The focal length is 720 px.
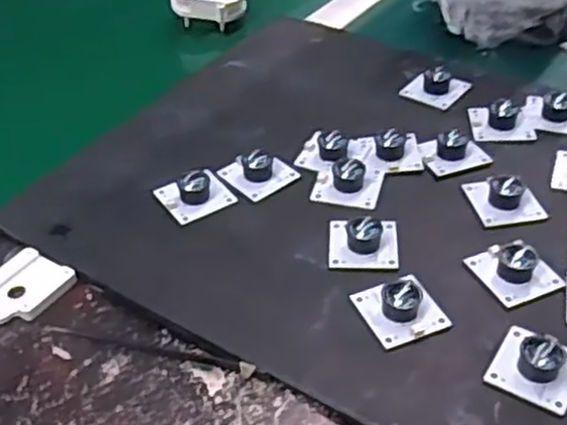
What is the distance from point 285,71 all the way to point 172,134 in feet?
0.394

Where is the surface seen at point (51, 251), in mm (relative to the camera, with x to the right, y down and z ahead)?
(-148, 25, 455)

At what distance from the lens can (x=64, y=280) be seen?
439mm

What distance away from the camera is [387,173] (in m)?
0.513

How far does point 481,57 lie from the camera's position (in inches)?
25.72

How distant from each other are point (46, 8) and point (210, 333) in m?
0.616

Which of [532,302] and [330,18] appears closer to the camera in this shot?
[532,302]

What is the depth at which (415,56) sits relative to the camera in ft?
2.158

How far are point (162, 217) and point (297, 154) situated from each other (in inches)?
4.41

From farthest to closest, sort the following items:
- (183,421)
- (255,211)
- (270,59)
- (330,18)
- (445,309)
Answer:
1. (330,18)
2. (270,59)
3. (255,211)
4. (445,309)
5. (183,421)

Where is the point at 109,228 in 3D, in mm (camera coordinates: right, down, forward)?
(-115, 11, 472)

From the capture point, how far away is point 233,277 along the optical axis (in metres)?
0.433

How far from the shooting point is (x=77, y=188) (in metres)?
0.515

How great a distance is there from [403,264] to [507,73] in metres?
0.259

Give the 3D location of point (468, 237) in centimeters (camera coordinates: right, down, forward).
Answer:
(11.7, 1.6, 46.1)

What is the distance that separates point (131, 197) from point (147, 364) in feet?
0.467

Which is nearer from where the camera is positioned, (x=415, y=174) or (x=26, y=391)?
(x=26, y=391)

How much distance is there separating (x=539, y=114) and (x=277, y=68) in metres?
0.214

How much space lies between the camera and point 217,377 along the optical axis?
38.7cm

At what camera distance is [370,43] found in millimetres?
675

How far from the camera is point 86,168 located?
0.540 m

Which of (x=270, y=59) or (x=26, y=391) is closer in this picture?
(x=26, y=391)

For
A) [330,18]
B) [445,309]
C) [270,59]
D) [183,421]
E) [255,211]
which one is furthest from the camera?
[330,18]
